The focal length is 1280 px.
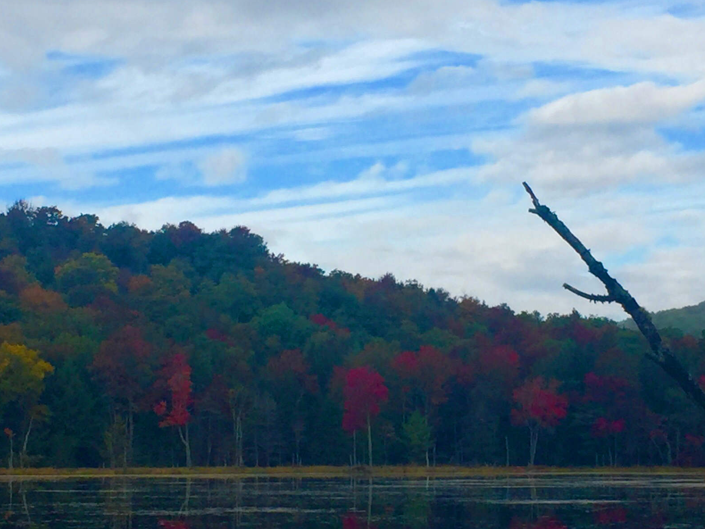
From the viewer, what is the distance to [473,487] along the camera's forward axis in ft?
212

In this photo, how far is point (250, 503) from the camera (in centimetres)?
4612

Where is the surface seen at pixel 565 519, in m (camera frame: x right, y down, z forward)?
(6.49, 7.80, 38.50)

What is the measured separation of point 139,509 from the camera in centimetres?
4246

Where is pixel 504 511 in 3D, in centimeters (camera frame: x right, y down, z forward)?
(519, 841, 4304)

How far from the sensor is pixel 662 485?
67579mm

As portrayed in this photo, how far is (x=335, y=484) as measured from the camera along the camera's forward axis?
68688mm

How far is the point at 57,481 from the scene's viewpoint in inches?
2756

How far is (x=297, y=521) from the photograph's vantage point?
121 feet

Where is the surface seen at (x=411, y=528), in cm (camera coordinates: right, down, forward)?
(164, 733, 3513)

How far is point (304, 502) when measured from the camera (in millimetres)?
48047

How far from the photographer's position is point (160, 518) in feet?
124
